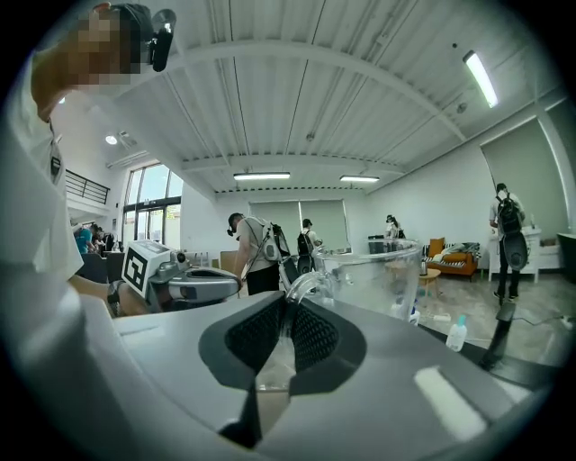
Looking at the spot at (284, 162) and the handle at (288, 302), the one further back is the spot at (284, 162).
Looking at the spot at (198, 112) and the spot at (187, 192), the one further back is the spot at (187, 192).
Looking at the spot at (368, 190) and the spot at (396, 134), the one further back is the spot at (368, 190).
